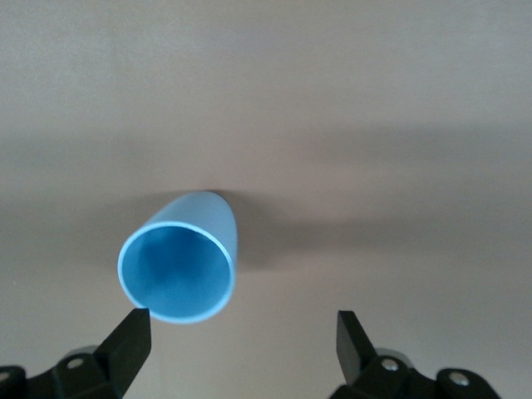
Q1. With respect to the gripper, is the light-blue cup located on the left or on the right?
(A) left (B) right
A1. (A) left

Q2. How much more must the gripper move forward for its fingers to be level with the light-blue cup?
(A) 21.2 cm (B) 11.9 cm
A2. (B) 11.9 cm

